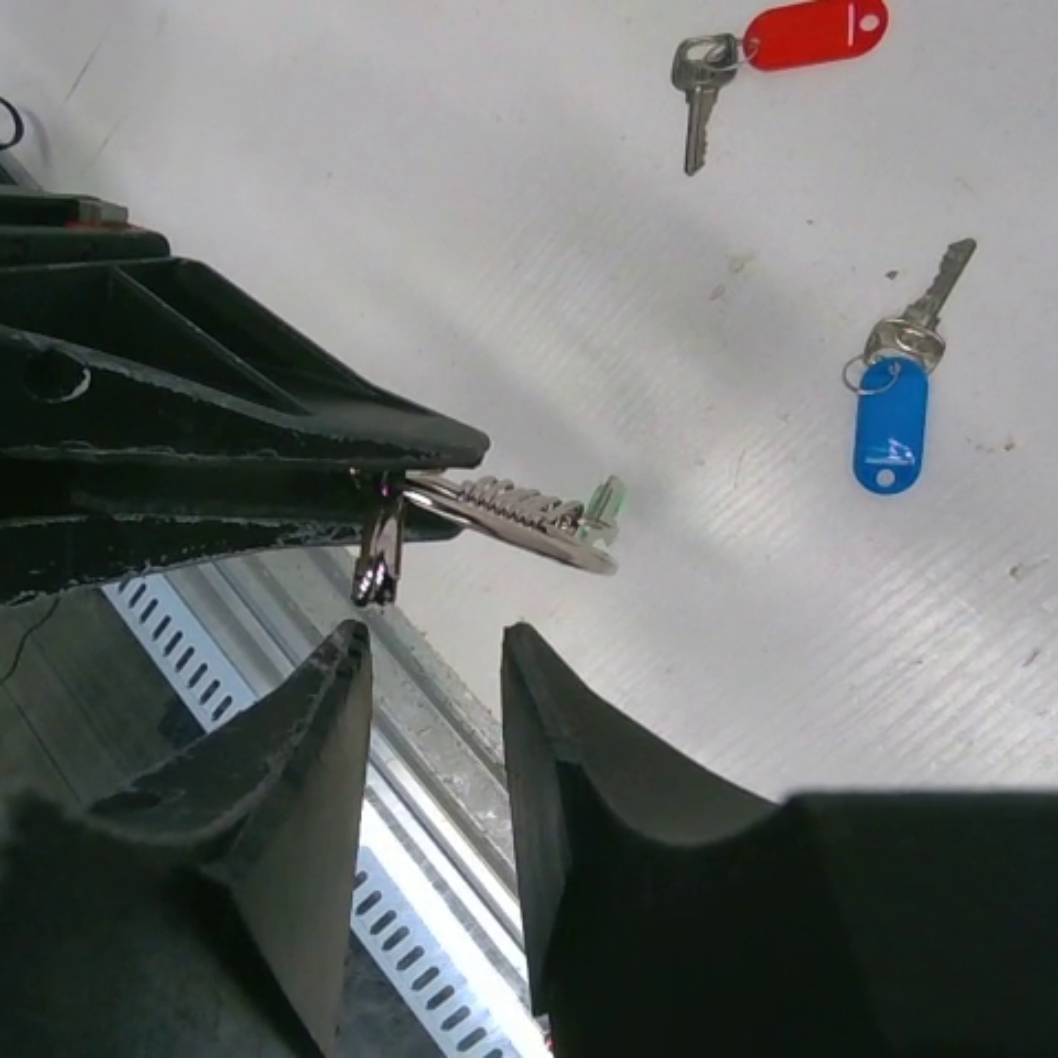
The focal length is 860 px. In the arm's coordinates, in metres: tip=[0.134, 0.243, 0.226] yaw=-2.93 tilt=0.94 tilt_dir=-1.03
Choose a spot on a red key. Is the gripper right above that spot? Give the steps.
Red key: pixel (796, 45)
Spot straight below the gripper: (660, 574)
Gap right in the picture ≈ 0.051 m
Gap up in the picture ≈ 0.199 m
Picture right, in the arm's axes = (cos(yaw), sin(yaw)) = (cos(-2.93), sin(-2.93)) = (-0.978, -0.210)
Picture up, in the arm's axes = (-sin(yaw), cos(yaw)) = (0.210, -0.978)
Move = gap right × picture right + gap up × picture up = 0.051 × (-0.978, -0.210) + 0.199 × (0.210, -0.978) = (-0.008, -0.205) m
Goal = tip + move = (0.134, 0.243) + (-0.008, -0.205) = (0.126, 0.038) m
Distance to move = √((-0.008)² + (-0.205)²) = 0.205 m
Lined up (within 0.02 m)? 0.205 ≥ 0.02, so no
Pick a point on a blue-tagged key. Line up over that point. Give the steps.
Blue-tagged key: pixel (904, 351)
Spot straight below the gripper: (660, 574)
Gap right in the picture ≈ 0.086 m
Gap up in the picture ≈ 0.082 m
Picture right, in the arm's axes = (cos(yaw), sin(yaw)) = (cos(-2.93), sin(-2.93)) = (-0.978, -0.210)
Picture up, in the arm's axes = (-sin(yaw), cos(yaw)) = (0.210, -0.978)
Move = gap right × picture right + gap up × picture up = 0.086 × (-0.978, -0.210) + 0.082 × (0.210, -0.978) = (-0.067, -0.098) m
Goal = tip + move = (0.134, 0.243) + (-0.067, -0.098) = (0.067, 0.145) m
Distance to move = √((-0.067)² + (-0.098)²) = 0.119 m
Lined up before moving (within 0.02 m)? 0.119 ≥ 0.02, so no
